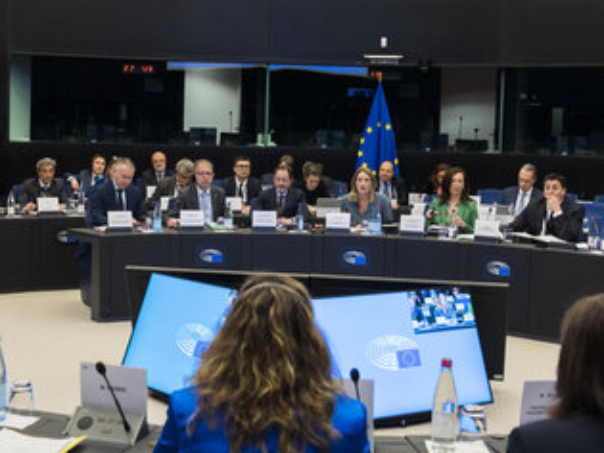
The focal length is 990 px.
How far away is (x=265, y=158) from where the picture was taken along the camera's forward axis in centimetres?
1206

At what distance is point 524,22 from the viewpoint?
11.6 m

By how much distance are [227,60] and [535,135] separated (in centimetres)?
377

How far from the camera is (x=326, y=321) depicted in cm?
408

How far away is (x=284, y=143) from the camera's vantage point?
12.2 m

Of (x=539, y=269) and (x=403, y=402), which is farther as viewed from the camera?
(x=539, y=269)

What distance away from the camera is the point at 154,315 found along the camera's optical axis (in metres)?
4.30

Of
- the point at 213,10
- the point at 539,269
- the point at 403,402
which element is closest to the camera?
the point at 403,402

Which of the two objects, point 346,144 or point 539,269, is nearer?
point 539,269

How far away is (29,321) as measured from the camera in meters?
7.84

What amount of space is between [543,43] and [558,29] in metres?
0.22

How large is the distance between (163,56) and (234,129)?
126cm

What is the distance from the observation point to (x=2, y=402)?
3.12 m

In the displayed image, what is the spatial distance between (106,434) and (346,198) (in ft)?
19.6

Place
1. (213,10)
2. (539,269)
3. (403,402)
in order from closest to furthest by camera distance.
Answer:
1. (403,402)
2. (539,269)
3. (213,10)

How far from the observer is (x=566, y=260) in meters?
7.51

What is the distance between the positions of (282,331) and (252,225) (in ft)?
20.2

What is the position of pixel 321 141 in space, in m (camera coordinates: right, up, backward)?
(0.23, 1.06, -12.22)

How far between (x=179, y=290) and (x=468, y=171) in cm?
820

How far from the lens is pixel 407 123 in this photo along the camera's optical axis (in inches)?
481

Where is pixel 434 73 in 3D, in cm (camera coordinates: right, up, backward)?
(159, 185, -1209)

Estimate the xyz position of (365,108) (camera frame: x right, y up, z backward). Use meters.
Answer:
(0.77, 1.45, -12.18)
